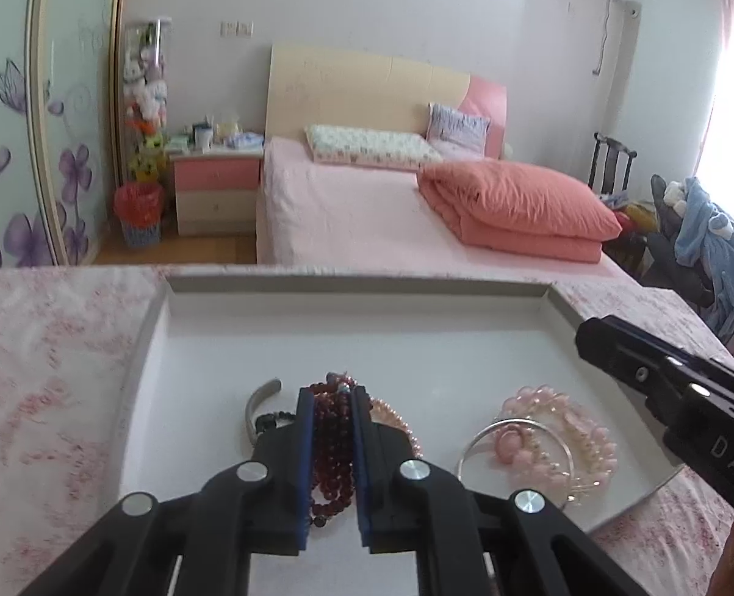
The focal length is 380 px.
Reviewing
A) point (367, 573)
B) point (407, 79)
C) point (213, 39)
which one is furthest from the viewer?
point (407, 79)

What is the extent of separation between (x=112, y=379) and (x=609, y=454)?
1.007 feet

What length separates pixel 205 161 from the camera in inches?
62.32

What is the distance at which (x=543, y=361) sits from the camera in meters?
0.273

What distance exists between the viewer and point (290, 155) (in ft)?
5.393

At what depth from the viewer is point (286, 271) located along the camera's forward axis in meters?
0.253

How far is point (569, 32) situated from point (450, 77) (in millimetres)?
1152

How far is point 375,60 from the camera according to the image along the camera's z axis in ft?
5.795

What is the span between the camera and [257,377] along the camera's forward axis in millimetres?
212

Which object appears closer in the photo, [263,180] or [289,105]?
[263,180]

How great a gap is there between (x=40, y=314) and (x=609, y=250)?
258.2 cm

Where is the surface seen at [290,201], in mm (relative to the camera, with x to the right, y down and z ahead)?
(-255, -332, 1230)

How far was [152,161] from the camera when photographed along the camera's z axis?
1591mm

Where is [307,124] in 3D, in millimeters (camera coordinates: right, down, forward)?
(-308, -946, 1865)

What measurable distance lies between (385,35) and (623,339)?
2.205 m

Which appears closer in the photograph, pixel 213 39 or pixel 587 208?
pixel 587 208

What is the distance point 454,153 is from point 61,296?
2003 millimetres

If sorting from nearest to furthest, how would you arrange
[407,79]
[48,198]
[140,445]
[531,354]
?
[140,445] < [531,354] < [48,198] < [407,79]

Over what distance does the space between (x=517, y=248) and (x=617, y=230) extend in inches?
18.97

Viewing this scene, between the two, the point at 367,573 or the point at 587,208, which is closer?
the point at 367,573

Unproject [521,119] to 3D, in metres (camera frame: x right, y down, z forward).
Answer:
(1.093, -1.233, 2.237)

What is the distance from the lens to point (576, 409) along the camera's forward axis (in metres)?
0.210

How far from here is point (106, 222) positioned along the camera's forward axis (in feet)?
5.332
